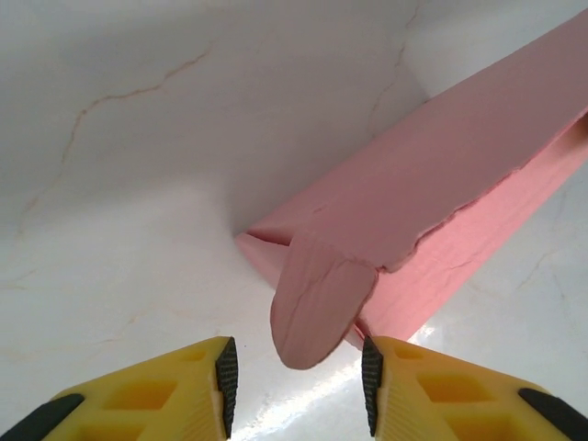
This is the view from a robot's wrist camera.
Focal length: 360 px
The surface at (x=72, y=341) and the surface at (x=385, y=380): which one is nearer to the camera? Answer in JSON.
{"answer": "surface at (x=385, y=380)"}
Ranking the surface at (x=510, y=318) and the surface at (x=224, y=63) by distance from the camera, which comes out farther? Answer in JSON.
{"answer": "surface at (x=510, y=318)"}
From the camera, how far is the surface at (x=518, y=345) (cm)? Answer in JSON.
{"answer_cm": 25.2}
Judge whether the surface at (x=197, y=192) lies more than 50 cm away from the camera. Answer in JSON.
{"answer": false}
Depth of the surface at (x=347, y=422) from the viewer (cm)? Answer in JSON.
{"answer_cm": 21.2}
What is the Euclidean distance between the surface at (x=518, y=345) and the surface at (x=197, y=192) (cm)? Answer in JSON.
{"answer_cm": 24.1}
Say how far the surface at (x=385, y=380) is from the surface at (x=72, y=341). Answer in cm. Answer in JSON.
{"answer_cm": 16.0}
